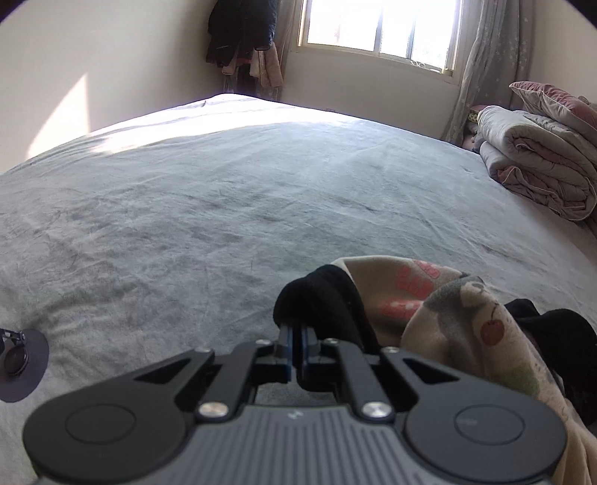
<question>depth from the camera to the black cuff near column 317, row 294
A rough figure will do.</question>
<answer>~0.15 m</answer>
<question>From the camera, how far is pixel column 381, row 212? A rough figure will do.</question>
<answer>~0.43 m</answer>
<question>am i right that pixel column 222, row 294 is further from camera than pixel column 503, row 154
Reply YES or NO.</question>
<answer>NO</answer>
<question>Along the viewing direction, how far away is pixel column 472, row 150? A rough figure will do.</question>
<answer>~1.41 m</answer>
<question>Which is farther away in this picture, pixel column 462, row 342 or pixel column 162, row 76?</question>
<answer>pixel column 162, row 76</answer>
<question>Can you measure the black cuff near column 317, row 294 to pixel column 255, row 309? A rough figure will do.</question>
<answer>~0.10 m</answer>
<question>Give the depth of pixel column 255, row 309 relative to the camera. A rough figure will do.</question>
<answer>~0.24 m</answer>
